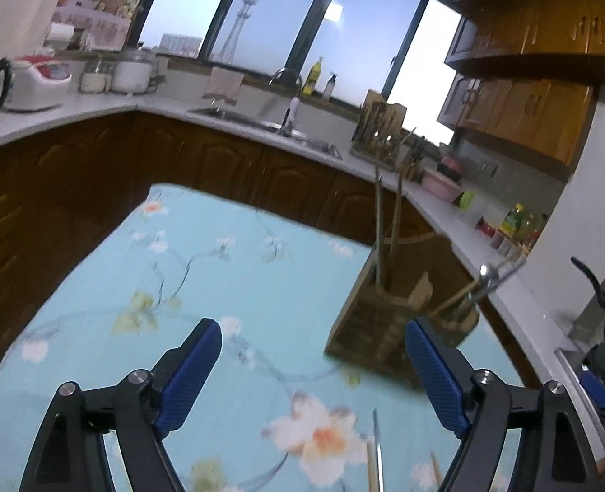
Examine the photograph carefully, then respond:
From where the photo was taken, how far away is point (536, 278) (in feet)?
2.373

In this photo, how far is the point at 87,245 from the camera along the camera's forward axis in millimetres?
1061

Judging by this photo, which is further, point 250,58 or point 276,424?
point 250,58

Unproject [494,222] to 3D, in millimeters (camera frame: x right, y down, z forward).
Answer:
(1050, -132, 1264)

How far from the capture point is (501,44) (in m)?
0.848

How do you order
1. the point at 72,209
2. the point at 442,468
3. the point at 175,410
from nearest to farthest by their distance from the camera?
the point at 175,410 → the point at 442,468 → the point at 72,209

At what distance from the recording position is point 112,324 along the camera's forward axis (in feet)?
0.808

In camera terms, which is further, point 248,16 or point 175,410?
point 248,16

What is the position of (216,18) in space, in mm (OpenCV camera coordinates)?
(-618, -1596, 1410)

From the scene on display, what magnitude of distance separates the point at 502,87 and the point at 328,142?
1.124 m

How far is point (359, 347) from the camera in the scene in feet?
1.036

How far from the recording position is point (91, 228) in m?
1.072

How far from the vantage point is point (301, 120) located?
1.625 metres

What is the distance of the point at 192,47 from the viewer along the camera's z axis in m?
1.505

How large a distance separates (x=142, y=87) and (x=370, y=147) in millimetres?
1454

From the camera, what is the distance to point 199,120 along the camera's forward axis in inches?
44.46

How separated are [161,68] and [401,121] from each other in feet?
5.261

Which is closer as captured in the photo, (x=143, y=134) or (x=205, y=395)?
(x=205, y=395)

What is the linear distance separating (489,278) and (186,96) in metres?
1.908

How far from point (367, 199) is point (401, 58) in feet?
3.864

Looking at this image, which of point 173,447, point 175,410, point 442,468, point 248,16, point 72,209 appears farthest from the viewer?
point 248,16

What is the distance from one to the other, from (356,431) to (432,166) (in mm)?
1771

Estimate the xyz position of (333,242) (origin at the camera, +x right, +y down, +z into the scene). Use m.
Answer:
(0.068, -0.008, 0.608)
